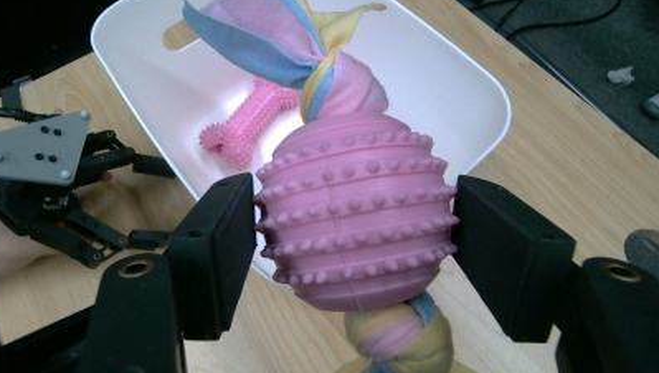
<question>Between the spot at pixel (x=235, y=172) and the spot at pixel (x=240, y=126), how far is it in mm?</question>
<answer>46 mm</answer>
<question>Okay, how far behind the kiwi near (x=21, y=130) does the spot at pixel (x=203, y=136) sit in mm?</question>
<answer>no kiwi in this image</answer>
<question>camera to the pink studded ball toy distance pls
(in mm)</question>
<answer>80 mm</answer>
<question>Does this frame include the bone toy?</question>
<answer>yes</answer>
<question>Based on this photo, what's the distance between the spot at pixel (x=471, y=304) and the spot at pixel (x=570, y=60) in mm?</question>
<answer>1242 mm</answer>
